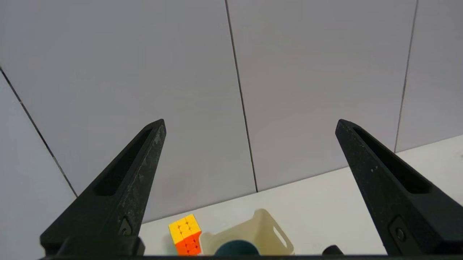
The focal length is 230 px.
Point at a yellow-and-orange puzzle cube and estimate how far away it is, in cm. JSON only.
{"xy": [185, 235], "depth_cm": 45.2}
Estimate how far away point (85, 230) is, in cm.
6.2
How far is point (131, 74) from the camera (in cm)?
43.1
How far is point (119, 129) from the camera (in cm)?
47.2
